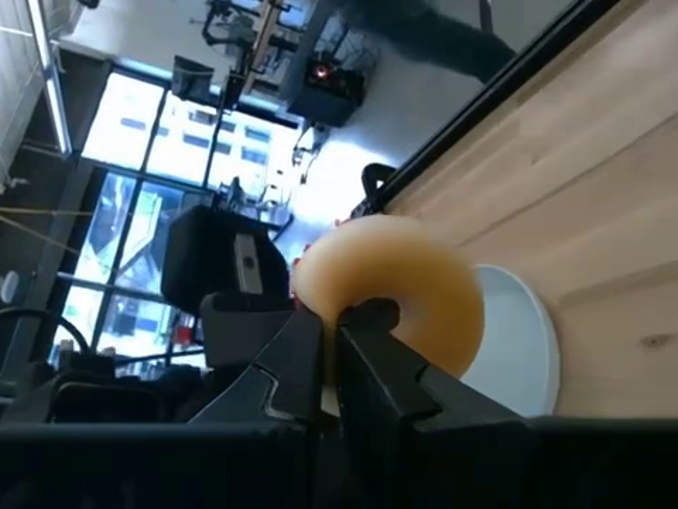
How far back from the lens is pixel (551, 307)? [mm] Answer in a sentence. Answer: The distance from the camera to pixel (551, 307) is 391 mm.
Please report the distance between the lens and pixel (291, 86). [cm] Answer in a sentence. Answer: From where the picture was taken, pixel (291, 86) is about 343.8 cm away.
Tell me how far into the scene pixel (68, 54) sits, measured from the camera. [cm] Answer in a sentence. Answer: The range from the camera to pixel (68, 54) is 439.7 cm.
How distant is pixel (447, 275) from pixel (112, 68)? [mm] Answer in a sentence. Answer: Pixel (447, 275) lies at a distance from pixel (112, 68) of about 5370 mm.
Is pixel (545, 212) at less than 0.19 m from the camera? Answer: no
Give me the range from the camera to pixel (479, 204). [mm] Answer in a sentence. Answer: The distance between the lens and pixel (479, 204) is 510 mm.
